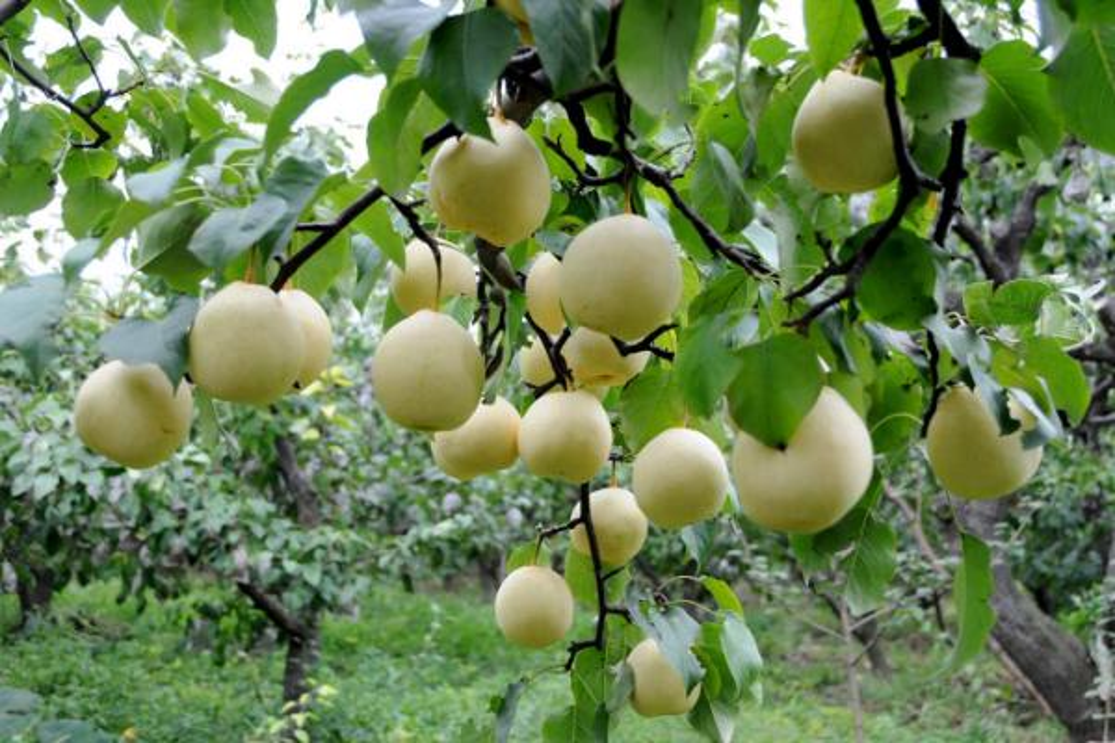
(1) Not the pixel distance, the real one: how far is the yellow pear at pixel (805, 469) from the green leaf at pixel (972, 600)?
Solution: 220 mm
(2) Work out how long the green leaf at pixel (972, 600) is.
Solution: 84 mm
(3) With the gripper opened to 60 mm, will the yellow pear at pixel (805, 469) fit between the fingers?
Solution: no
